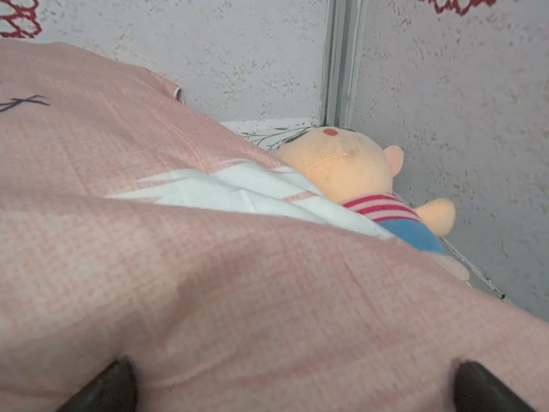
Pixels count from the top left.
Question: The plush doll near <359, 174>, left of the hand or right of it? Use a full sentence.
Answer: Relative to my fingers, the plush doll near <359, 174> is on my right.

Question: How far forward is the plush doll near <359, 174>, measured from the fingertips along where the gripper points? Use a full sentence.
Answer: The axial distance from the jaws to the plush doll near <359, 174> is 154 millimetres.

